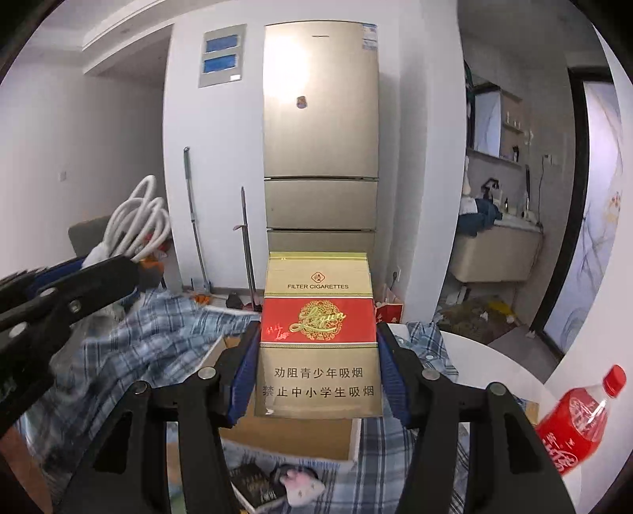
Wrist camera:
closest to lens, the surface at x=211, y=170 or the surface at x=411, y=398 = the surface at x=411, y=398
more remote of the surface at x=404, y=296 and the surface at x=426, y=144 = the surface at x=404, y=296
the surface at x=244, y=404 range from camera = 7.5 cm
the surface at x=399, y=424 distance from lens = 26.9 cm
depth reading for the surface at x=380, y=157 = 146.8 cm
